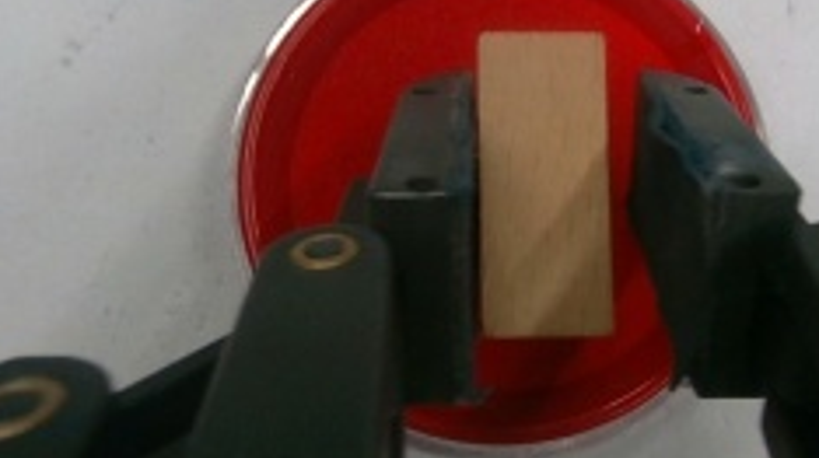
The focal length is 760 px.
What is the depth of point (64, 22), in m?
0.125
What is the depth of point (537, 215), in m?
0.083
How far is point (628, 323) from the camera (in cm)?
11.0
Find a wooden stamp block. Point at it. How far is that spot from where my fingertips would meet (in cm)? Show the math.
Where the fingertips would meet: at (548, 152), depth ≈ 10.8 cm
Wooden stamp block: at (547, 176), depth ≈ 8.3 cm
Ahead = object depth - fingertip depth = 8.3 - 10.8 = -2.5 cm
Right of the fingertips ≈ -0.1 cm
Down from the fingertips ≈ 0.4 cm
Straight-line distance = √(ahead² + right² + down²) = √((-2.5)² + (-0.1)² + 0.4²) = 2.5 cm
